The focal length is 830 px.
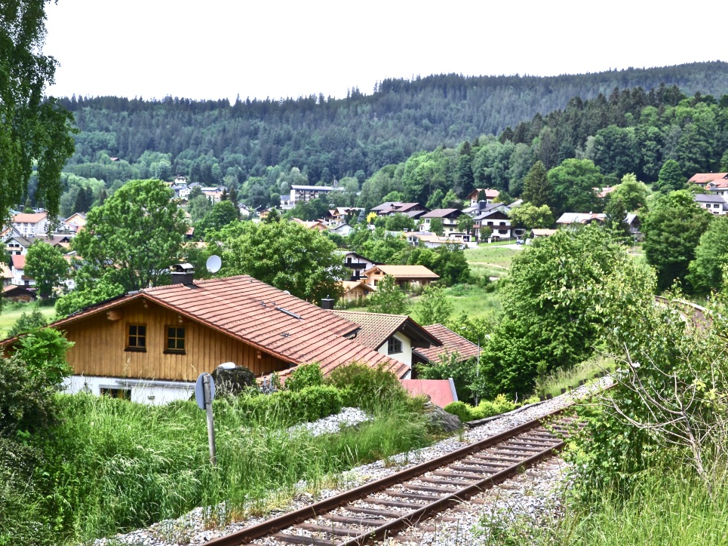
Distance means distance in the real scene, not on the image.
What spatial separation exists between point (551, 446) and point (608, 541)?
620 centimetres

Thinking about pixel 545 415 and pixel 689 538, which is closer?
pixel 689 538

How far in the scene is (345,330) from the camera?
24.7m

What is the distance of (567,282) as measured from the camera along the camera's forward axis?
30.2 ft

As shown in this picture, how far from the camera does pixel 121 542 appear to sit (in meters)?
7.26

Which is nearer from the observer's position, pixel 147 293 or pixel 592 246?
pixel 147 293

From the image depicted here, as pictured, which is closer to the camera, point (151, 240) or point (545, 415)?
point (545, 415)

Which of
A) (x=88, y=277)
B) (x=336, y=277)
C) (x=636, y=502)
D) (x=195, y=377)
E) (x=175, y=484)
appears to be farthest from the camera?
(x=88, y=277)

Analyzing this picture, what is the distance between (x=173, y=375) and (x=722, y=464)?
15322 millimetres

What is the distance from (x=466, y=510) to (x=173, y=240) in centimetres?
6145

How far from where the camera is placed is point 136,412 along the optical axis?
10.6 metres

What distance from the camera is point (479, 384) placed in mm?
28694

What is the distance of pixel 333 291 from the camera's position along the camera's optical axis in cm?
5344

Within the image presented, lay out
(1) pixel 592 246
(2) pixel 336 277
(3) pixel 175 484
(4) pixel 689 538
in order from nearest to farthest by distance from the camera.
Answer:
(4) pixel 689 538 → (3) pixel 175 484 → (1) pixel 592 246 → (2) pixel 336 277

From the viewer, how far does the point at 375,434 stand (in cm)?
1207

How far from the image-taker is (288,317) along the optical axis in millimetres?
23270

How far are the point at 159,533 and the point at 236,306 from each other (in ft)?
47.7

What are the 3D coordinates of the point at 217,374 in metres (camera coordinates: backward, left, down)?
(-14.92, 2.64, 1.83)

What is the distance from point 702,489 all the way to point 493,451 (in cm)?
579

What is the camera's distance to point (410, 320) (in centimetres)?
3343

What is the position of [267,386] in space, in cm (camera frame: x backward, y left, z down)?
(-1558, 182, 214)

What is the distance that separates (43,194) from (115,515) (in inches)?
438

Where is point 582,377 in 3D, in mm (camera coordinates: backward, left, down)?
(-23814, -6284, 3011)
